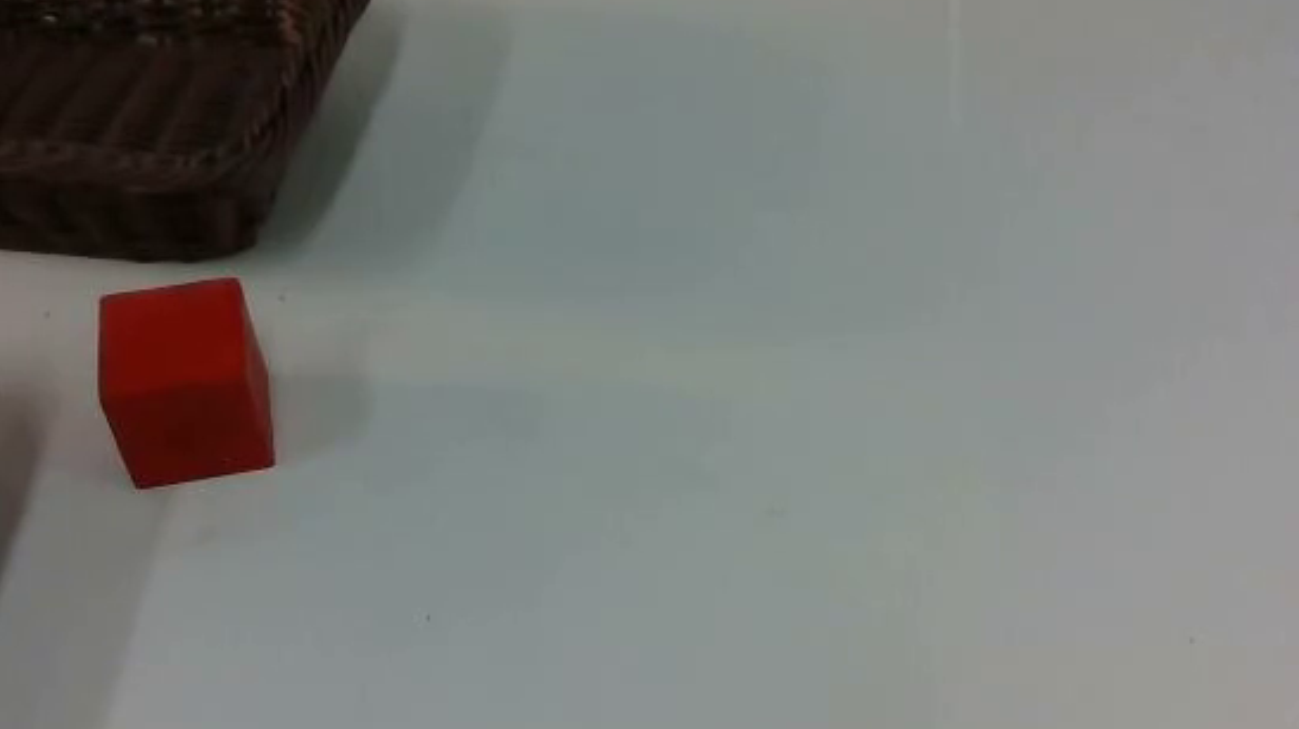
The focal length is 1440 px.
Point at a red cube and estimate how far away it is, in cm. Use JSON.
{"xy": [186, 378], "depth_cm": 46.9}
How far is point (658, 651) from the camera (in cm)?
45.4
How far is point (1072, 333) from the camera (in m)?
0.541
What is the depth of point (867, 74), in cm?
65.3
